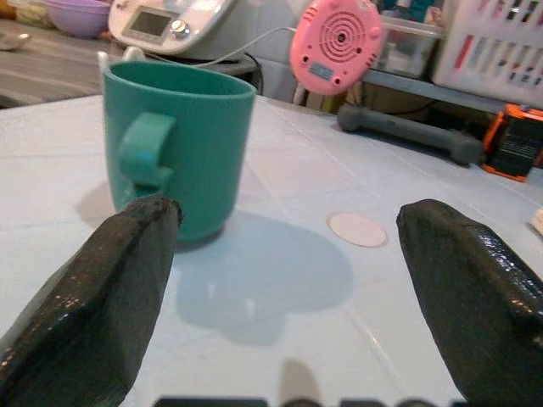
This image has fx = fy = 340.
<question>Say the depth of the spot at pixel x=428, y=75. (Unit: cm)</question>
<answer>about 57.5 centimeters</answer>
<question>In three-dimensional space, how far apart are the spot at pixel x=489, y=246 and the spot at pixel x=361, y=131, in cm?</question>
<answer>about 48.2 centimeters</answer>
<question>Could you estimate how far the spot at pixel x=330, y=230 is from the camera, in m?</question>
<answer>about 0.263 meters</answer>
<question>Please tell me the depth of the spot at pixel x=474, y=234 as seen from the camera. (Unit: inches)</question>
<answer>about 2.9 inches</answer>
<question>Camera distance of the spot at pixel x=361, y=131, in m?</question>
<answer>about 0.528 meters</answer>
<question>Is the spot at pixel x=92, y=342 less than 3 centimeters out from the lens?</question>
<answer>no</answer>
